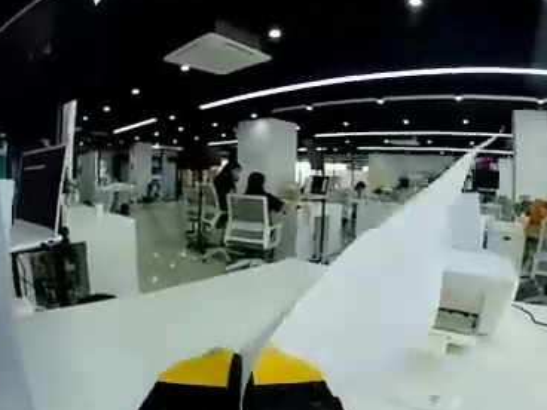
the surface at (464, 204) distance from lens - 0.8 m
farther item, the surface at (243, 150) vs the surface at (153, 259) - the surface at (243, 150)
shallower of the surface at (506, 168) and the surface at (330, 207) - the surface at (330, 207)
the surface at (89, 235) depth from viewpoint - 1.8 m
